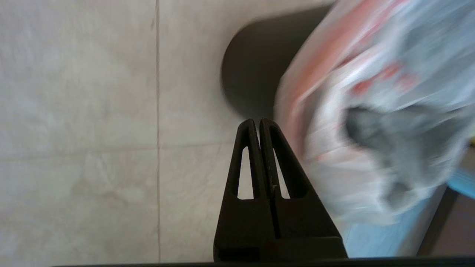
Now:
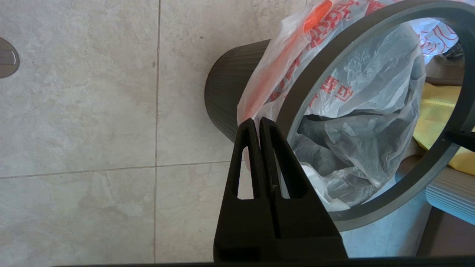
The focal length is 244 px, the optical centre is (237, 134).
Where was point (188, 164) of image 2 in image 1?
[194, 145]
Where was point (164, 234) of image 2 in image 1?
[169, 220]
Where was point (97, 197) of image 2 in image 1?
[91, 181]
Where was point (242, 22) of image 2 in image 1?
out of view
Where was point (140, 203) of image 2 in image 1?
[141, 188]
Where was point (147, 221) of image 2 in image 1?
[149, 207]
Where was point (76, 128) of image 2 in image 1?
[62, 102]
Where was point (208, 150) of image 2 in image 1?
[217, 128]
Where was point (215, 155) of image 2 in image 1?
[224, 134]
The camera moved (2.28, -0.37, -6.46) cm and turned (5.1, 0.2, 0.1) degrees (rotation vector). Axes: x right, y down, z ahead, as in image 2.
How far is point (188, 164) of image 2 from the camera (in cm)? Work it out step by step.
Match in image 1: (194, 145)
Lens distortion: small
With the camera's turn undone = (194, 145) rotated by (-5.1, -0.2, -0.1) degrees = (193, 167)
Disparity in x = 193 - 188 = 5 px, too small to triangulate
Depth by eye ≈ 51.2 cm
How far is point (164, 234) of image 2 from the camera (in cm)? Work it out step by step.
Match in image 1: (169, 220)
Lens distortion: small
With the camera's turn undone = (169, 220) rotated by (-5.1, -0.2, -0.1) degrees = (166, 246)
Disparity in y = 246 - 234 = 12 px
Pixels from centre = 246 - 134 = 112 px
Depth = (focal length · move down - pixels from centre · move ahead) / disparity = (244 · (-0.37) - 112 · (-6.46)) / 12 = (-90.28 - (-723.52)) / 12 = 633.24 / 12 = 52.8 cm
